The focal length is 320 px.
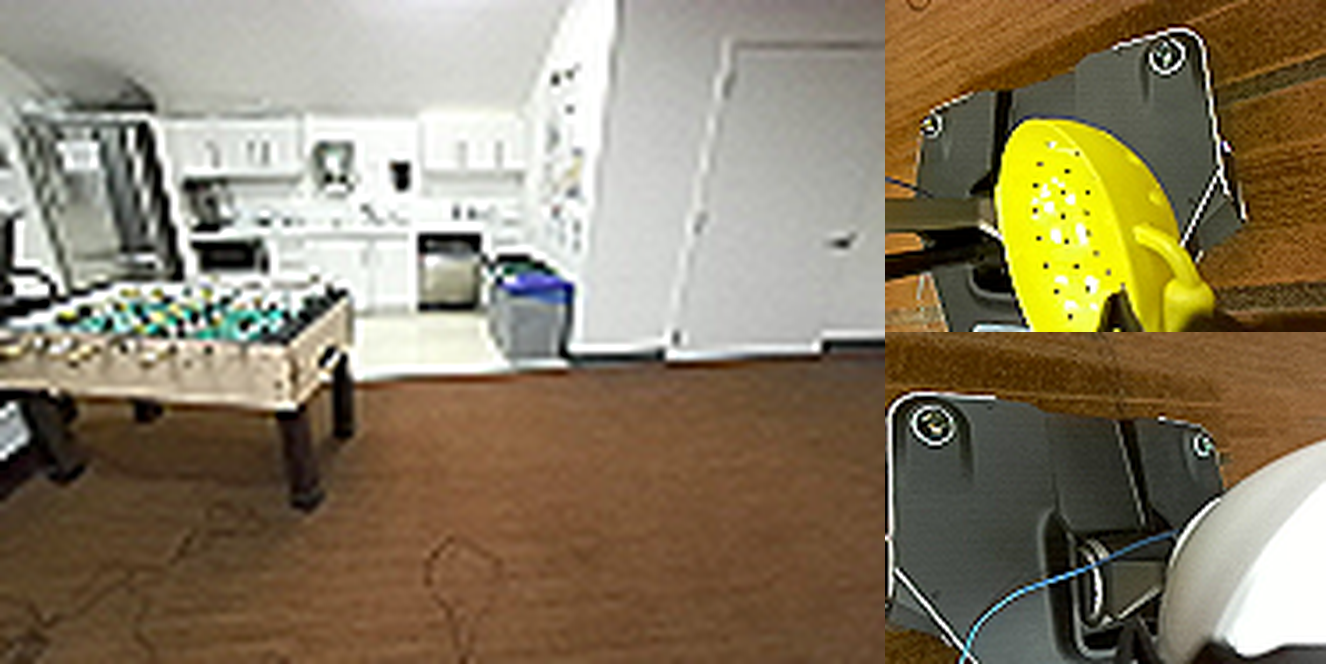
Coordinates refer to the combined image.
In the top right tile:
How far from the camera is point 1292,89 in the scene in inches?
26.30

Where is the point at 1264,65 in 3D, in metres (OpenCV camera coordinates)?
(0.349, -0.222, 0.696)

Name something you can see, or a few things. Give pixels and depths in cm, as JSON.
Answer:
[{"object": "yellow perforated bowl", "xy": [1077, 234], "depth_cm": 21.7}]

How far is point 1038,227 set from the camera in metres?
0.227

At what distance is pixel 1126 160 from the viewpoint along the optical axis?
176 mm

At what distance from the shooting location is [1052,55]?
3.098 feet

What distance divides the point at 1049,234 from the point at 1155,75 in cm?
35.8

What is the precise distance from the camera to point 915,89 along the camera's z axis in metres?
1.195

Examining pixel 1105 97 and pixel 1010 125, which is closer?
pixel 1105 97

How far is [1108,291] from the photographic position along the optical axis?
0.648 ft

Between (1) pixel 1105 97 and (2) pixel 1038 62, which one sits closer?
(1) pixel 1105 97

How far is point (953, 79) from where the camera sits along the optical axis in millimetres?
1112

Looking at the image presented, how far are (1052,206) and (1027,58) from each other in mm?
860

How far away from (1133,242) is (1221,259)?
0.634 m

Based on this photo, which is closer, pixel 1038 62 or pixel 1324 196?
pixel 1324 196

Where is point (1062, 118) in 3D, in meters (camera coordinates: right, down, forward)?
(-0.081, -0.092, 0.616)

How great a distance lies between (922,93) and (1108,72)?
0.932 meters

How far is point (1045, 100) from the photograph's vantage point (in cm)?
65.7
